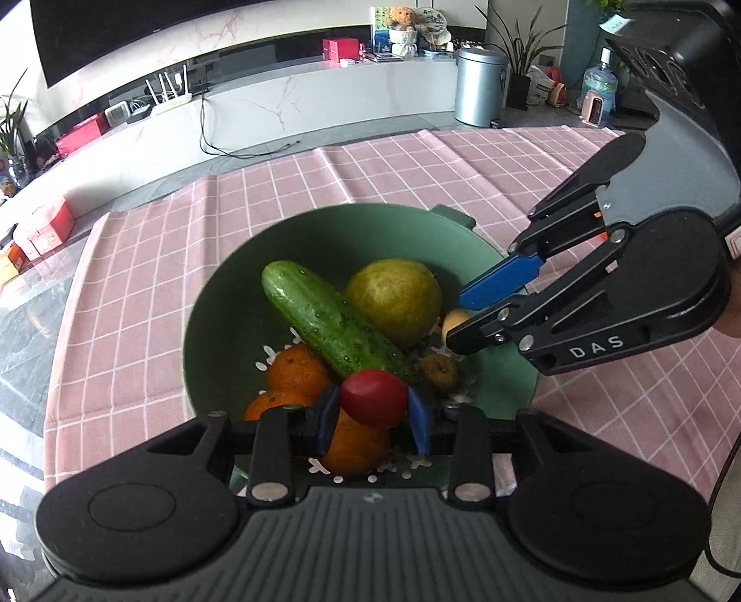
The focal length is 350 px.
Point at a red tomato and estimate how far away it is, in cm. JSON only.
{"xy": [371, 396], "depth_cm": 14.3}
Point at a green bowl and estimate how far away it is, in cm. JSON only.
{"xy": [232, 331], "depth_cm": 21.4}
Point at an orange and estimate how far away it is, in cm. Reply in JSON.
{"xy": [359, 448], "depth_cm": 17.9}
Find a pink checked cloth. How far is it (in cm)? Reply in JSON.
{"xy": [456, 164], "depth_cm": 44.1}
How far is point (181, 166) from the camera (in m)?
1.322
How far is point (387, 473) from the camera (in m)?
0.193
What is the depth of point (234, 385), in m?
0.196
